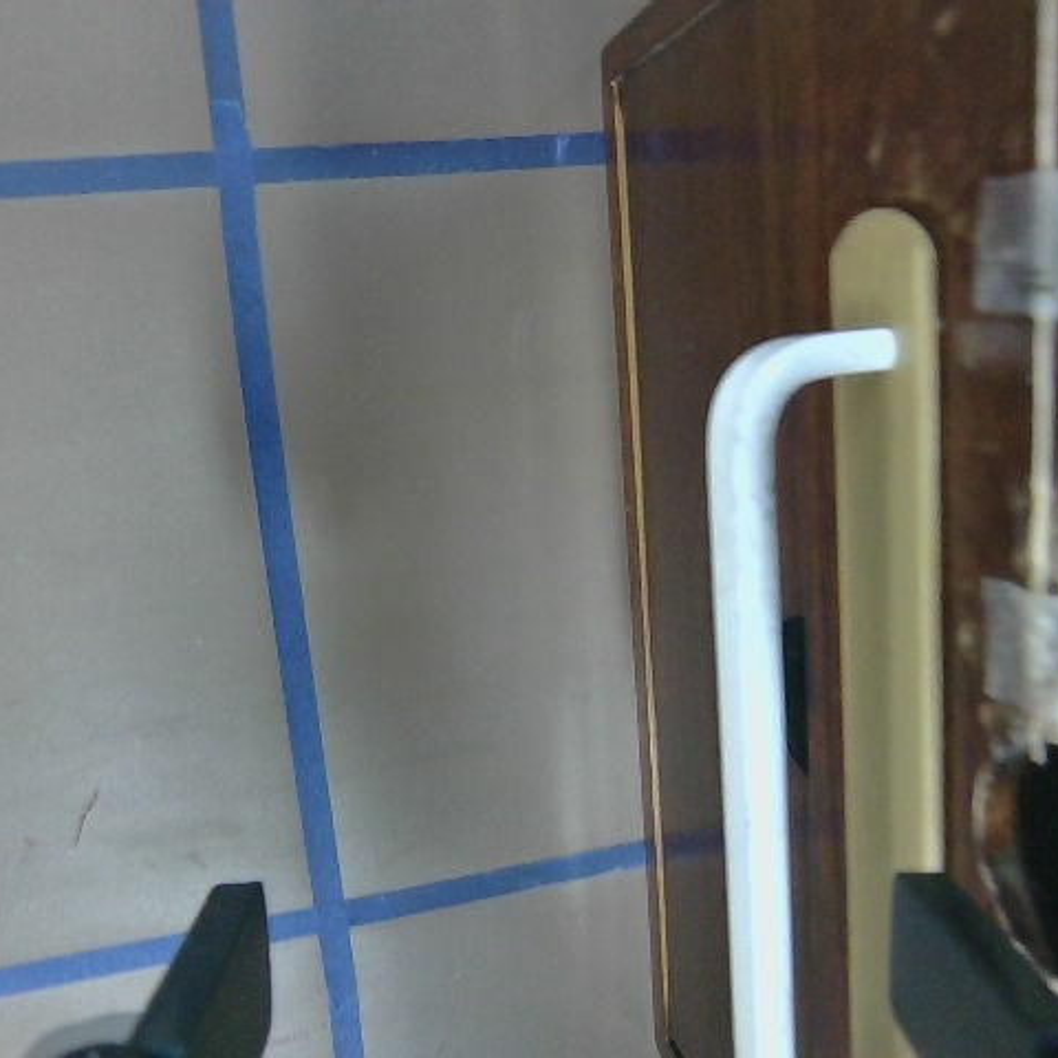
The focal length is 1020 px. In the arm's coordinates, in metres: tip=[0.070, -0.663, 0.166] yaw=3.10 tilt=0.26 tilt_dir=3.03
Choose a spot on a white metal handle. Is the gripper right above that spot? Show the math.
White metal handle: pixel (768, 373)
Spot straight below the gripper: (391, 642)
Gap right in the picture ≈ 0.043 m
Gap up in the picture ≈ 0.082 m
Picture right, in the arm's axes = (cos(yaw), sin(yaw)) = (cos(3.10), sin(3.10)) = (-0.999, 0.042)
Picture up, in the arm's axes = (-sin(yaw), cos(yaw)) = (-0.042, -0.999)
Move = gap right × picture right + gap up × picture up = 0.043 × (-0.999, 0.042) + 0.082 × (-0.042, -0.999) = (-0.046, -0.080) m
Target = tip + move = (0.070, -0.663) + (-0.046, -0.080) = (0.024, -0.743) m
Distance to move = √((-0.046)² + (-0.080)²) = 0.092 m
Lined up (within 0.02 m)? 0.092 ≥ 0.02, so no
